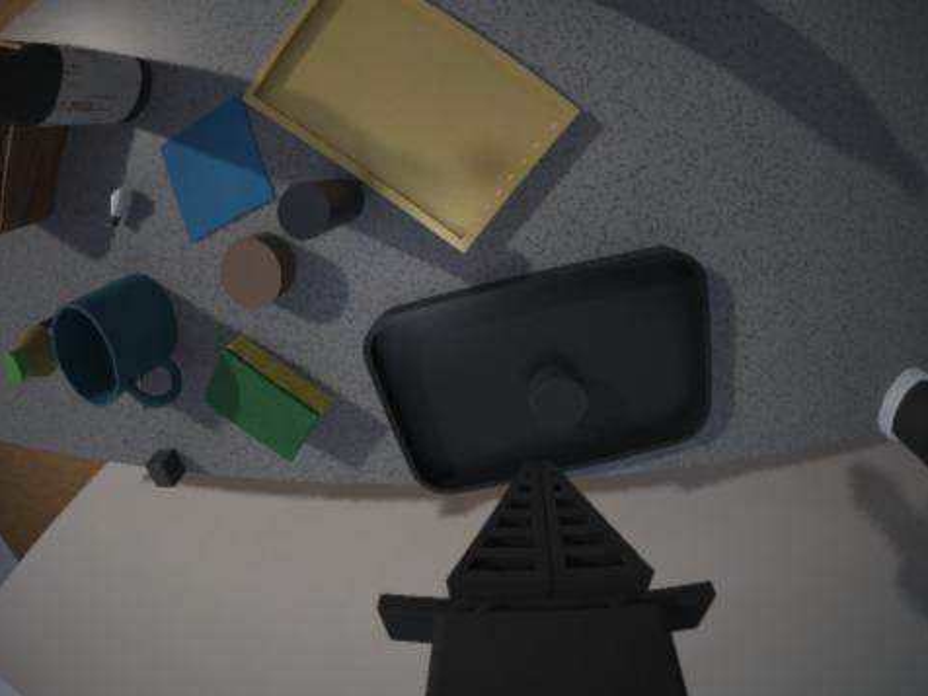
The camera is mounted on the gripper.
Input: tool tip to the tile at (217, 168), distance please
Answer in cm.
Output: ~30.3 cm.
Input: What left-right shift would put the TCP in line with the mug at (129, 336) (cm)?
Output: 29.3 cm to the left.
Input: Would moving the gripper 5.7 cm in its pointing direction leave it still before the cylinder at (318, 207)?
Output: Yep.
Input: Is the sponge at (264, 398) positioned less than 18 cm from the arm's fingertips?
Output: Nope.
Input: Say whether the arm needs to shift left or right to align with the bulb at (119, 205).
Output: Left.
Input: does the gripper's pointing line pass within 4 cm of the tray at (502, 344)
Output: Yep.
